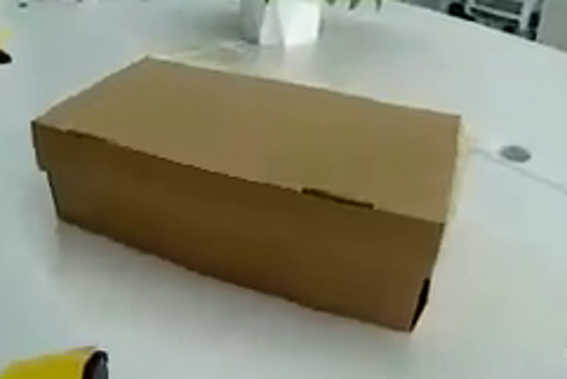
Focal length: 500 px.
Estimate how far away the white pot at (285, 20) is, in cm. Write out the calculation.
Actual size ~ 13.6 cm
Edges: (241, 10), (321, 10)
Size in the image = 321 - 241 = 80 px
Distance = focal length * actual size / size in the image = 500 * 13.6 / 80 = 85.0 cm
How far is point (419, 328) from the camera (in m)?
0.305
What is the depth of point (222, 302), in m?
0.310
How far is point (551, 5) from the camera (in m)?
2.912
